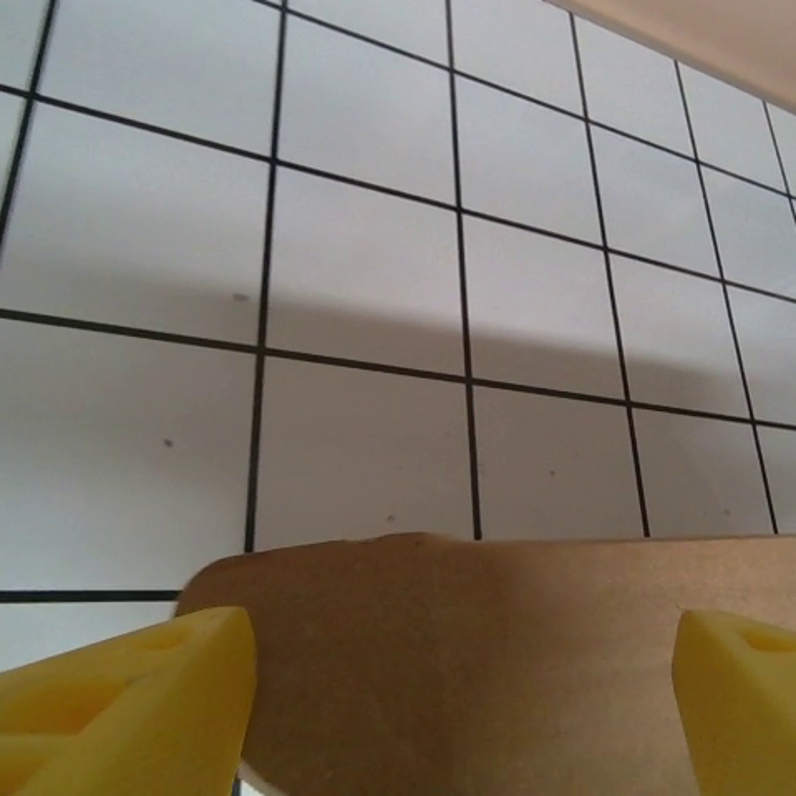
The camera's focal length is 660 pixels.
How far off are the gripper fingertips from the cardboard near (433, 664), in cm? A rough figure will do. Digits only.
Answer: 2
